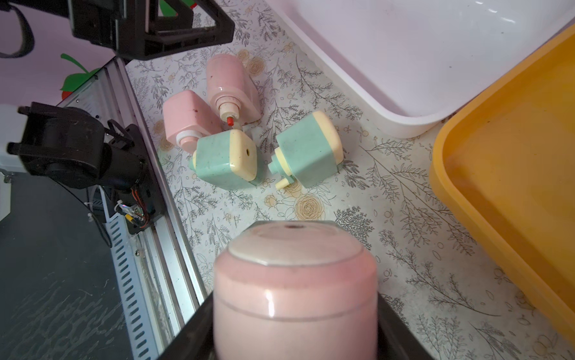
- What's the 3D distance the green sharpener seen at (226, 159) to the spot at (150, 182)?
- around 201 millimeters
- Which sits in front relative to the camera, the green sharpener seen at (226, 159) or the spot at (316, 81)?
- the green sharpener seen at (226, 159)
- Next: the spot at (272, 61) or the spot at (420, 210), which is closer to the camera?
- the spot at (420, 210)
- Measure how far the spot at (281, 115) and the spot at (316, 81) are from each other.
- around 75 millimeters
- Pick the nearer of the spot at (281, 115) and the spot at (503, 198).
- the spot at (503, 198)
